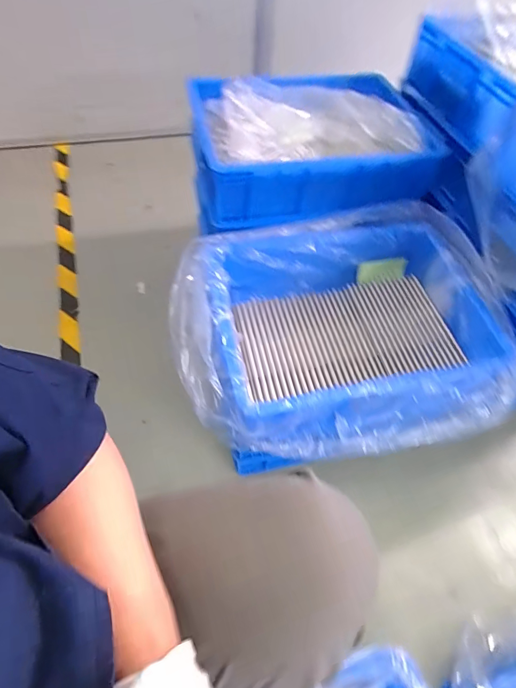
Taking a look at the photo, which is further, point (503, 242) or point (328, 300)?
point (328, 300)

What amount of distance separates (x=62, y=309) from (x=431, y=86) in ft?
3.04

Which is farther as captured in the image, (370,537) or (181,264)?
(181,264)

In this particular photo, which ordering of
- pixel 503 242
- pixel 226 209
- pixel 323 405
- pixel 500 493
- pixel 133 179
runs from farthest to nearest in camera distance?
pixel 133 179, pixel 500 493, pixel 226 209, pixel 503 242, pixel 323 405

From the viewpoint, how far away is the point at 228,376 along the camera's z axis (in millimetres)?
484

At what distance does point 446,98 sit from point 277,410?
0.66m

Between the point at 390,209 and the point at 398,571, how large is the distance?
651 millimetres

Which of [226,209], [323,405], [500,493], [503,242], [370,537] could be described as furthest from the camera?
[500,493]

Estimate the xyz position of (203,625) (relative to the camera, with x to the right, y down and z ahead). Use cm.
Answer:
(-4.0, 20.8, 27.7)

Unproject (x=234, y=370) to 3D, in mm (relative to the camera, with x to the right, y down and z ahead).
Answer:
(-31, 34, 486)

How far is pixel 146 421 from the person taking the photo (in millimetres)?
772

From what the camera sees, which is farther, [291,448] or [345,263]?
[345,263]

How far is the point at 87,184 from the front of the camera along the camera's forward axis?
3.999 feet

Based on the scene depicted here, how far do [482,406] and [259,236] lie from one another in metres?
0.43

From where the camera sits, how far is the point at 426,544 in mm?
695

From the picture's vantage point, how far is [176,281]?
1.870ft

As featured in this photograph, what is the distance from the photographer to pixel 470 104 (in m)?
0.63

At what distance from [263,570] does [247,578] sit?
0.54 inches

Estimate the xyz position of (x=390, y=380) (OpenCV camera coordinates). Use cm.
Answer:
(18.0, 5.0, 50.9)

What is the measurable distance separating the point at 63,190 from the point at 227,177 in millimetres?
879

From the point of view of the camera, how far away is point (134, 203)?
1288 millimetres

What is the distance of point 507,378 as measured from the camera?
0.53m

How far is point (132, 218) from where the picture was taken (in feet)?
4.17
